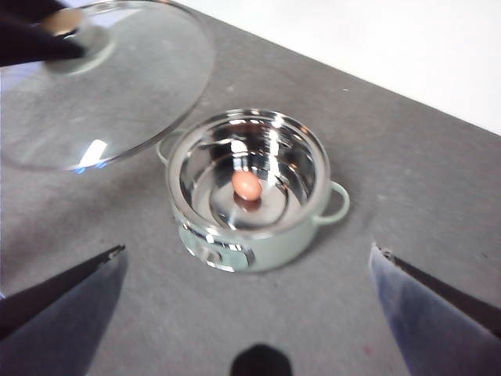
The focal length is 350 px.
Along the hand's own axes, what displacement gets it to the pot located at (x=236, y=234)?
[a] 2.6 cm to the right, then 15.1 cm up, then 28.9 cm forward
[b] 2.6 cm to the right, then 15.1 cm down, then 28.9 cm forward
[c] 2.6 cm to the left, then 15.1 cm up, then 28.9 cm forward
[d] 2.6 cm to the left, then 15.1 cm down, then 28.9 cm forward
d

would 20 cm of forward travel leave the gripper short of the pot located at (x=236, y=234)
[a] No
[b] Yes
b

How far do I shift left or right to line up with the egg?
1.5 cm to the left.

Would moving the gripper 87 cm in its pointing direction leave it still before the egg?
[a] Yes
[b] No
b

